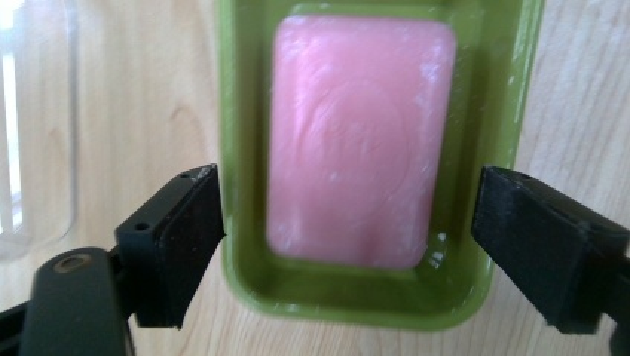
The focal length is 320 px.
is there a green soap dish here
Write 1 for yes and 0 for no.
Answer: 1
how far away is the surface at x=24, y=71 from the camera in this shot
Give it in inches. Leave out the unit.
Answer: 5.8
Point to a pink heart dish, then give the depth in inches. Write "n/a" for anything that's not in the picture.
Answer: n/a
